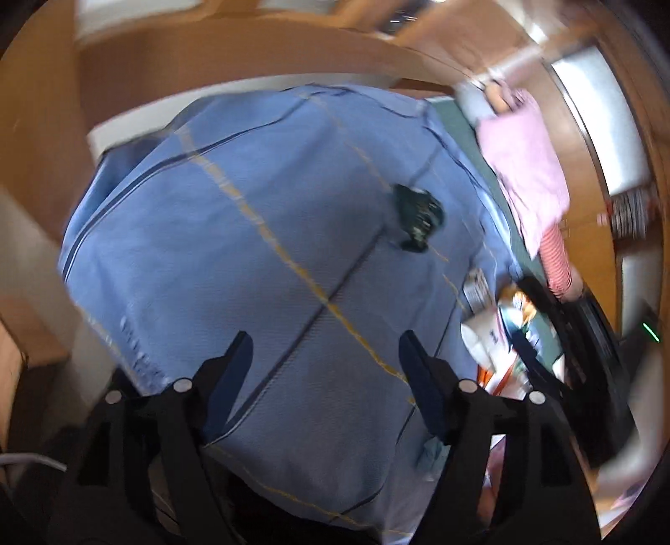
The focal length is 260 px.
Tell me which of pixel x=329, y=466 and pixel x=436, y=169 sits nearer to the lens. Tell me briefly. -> Looks like pixel x=329, y=466.
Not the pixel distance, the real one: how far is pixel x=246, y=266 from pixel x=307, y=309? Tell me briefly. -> About 5.6 centimeters.
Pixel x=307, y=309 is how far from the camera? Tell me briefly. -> Roughly 19.1 centimeters.
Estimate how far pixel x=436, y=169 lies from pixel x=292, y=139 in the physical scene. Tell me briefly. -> Somewhere around 26.5 centimeters.
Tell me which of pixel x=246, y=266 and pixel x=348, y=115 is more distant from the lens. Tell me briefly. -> That would be pixel x=348, y=115.
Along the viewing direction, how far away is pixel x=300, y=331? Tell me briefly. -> Its depth is about 18.4 centimeters.
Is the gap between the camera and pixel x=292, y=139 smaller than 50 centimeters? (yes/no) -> Yes.
